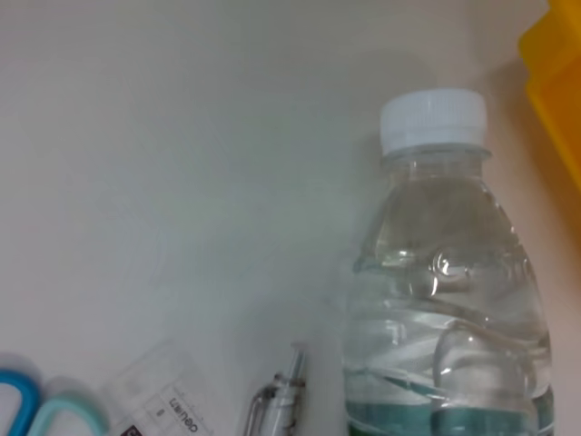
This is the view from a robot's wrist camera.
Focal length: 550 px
Operator: So how far away from us is the spot at column 84, row 192 in this picture?
(A) 18.9cm (B) 11.4cm
Robot: A
Operator: How far from the camera would you say the spot at column 409, row 52 is?
(A) 5.7cm (B) 10.8cm (C) 3.0cm (D) 20.5cm
Robot: D
Operator: distance camera the spot at column 56, row 395
(A) 4.0cm (B) 10.9cm (C) 6.6cm (D) 18.0cm
Robot: D
Operator: Tell me the distance between the camera and the spot at column 292, row 72.
(A) 9.6cm (B) 20.0cm
Robot: B
Operator: Need depth of the spot at column 29, row 233 from the camera.
(A) 18.6cm (B) 36.6cm (C) 9.4cm (D) 4.8cm
Robot: A
Operator: Give me the depth of the spot at column 162, row 195.
(A) 28.1cm (B) 8.8cm (C) 13.0cm (D) 19.1cm
Robot: D
Operator: At what distance from the camera does the spot at column 55, row 181 appear?
(A) 8.9cm (B) 18.8cm (C) 6.1cm (D) 12.9cm
Robot: B
Operator: Say how far the spot at column 56, row 395 is from the spot at column 162, row 195.
(A) 7.3cm (B) 12.0cm
Robot: A
